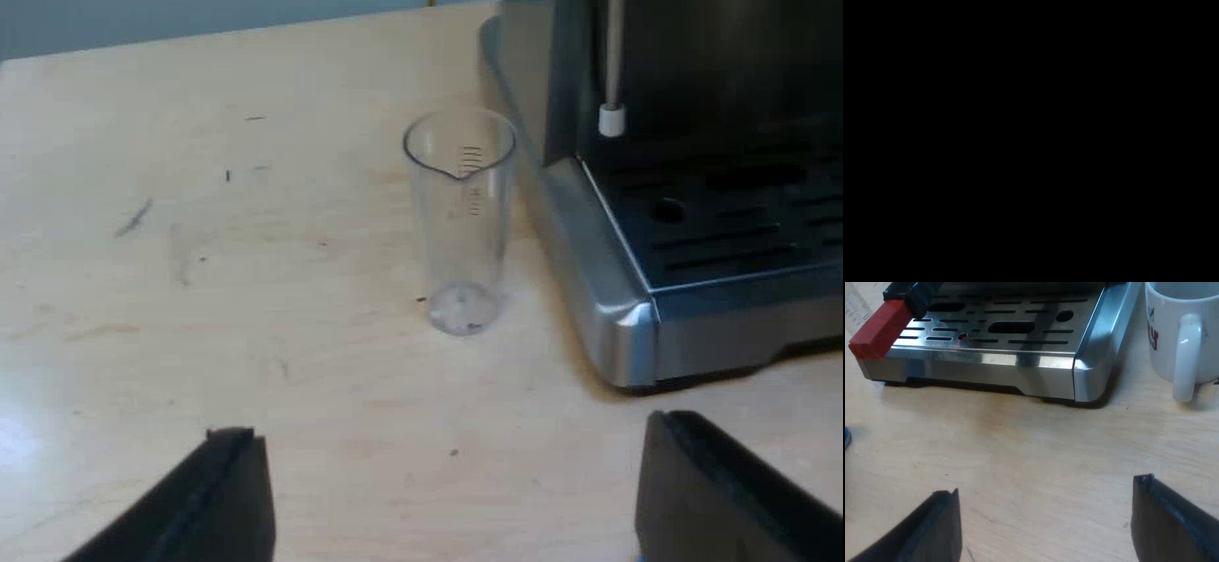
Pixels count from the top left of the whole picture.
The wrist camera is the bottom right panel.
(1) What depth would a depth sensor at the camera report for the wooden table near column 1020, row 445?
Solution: The depth is 358 millimeters.
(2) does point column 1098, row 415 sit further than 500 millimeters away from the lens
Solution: No.
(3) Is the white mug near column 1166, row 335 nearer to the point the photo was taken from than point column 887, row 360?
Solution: Yes.
